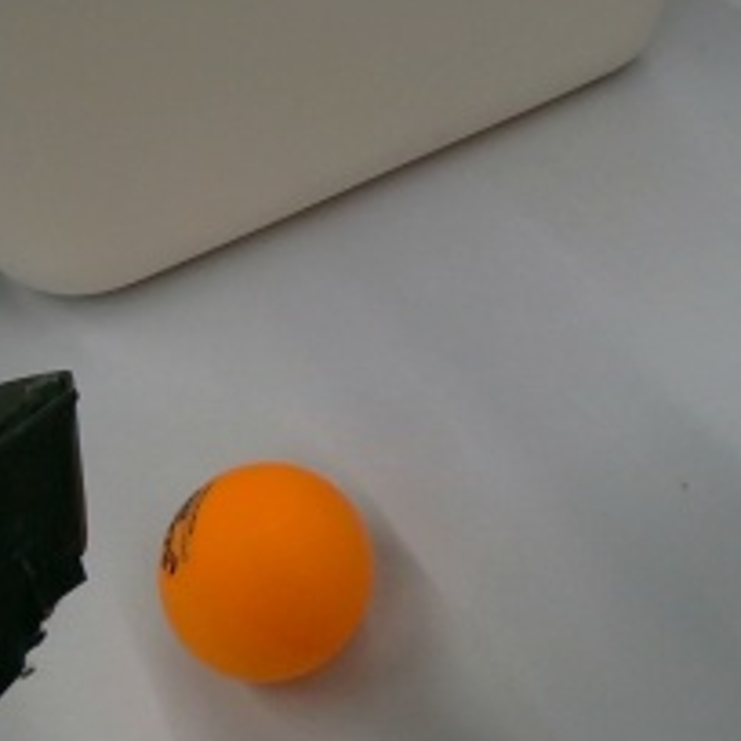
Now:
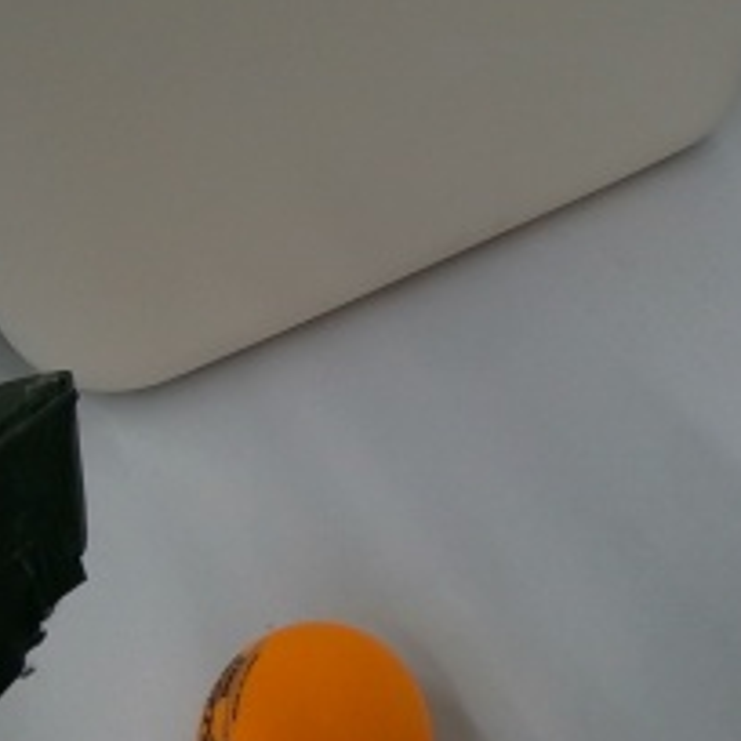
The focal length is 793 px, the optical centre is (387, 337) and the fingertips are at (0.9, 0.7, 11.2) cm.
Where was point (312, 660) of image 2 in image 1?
[268, 493]
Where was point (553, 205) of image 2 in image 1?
[490, 121]
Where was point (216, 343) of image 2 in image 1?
[175, 248]
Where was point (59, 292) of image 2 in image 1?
[26, 193]
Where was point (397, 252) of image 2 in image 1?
[341, 162]
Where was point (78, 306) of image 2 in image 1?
[44, 209]
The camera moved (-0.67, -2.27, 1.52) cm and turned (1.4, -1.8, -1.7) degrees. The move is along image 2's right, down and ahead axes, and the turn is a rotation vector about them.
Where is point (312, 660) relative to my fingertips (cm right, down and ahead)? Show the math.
Same point in image 1: (268, 493)
Lens distortion: small
Corrected for the turn = (268, 493) rotated by (-1.4, 1.8, 1.7) degrees = (288, 509)
Parallax in y = 509 − 660 = -151 px
Pixels from centre = 509 − 337 = 172 px
Depth = (focal length × move down − pixels from centre × move ahead) ÷ parallax = (793 × (-2.27) − 172 × 1.52) ÷ (-151) = (-1800.11 − 261.44) ÷ (-151) = -2061.55 ÷ (-151) = 13.7 cm
Right of the camera = (x − centre x) × depth ÷ focal length = (312 − 387) × 13.7 ÷ 793 = -1.3 cm
Down from the camera = (y − centre y) × depth ÷ focal length = (660 − 337) × 13.7 ÷ 793 = 5.6 cm
From the fingertips = (right, down, depth) − fingertips = (-1.3, 5.6, 13.7) − (0.9, 0.7, 11.2) = (-2.2, 4.9, 2.5) cm
Between the fingers? no
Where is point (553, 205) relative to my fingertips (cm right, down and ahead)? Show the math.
Same point in image 1: (490, 121)
Lens distortion: small
Corrected for the turn = (490, 121) rotated by (-1.4, 1.8, 1.7) degrees = (521, 144)
Parallax in y = 144 − 205 = -61 px
Pixels from centre = 144 − 337 = -193 px
Depth = (focal length × move down − pixels from centre × move ahead) ÷ parallax = (793 × (-2.27) − (-193) × 1.52) ÷ (-61) = (-1800.11 − (-293.36)) ÷ (-61) = -1506.75 ÷ (-61) = 24.7 cm
Right of the camera = (x − centre x) × depth ÷ focal length = (553 − 387) × 24.7 ÷ 793 = 5.2 cm
Down from the camera = (y − centre y) × depth ÷ focal length = (205 − 337) × 24.7 ÷ 793 = -4.1 cm
From the fingertips = (right, down, depth) − fingertips = (5.2, -4.1, 24.7) − (0.9, 0.7, 11.2) = (4.3, -4.8, 13.5) cm
Between the fingers? no
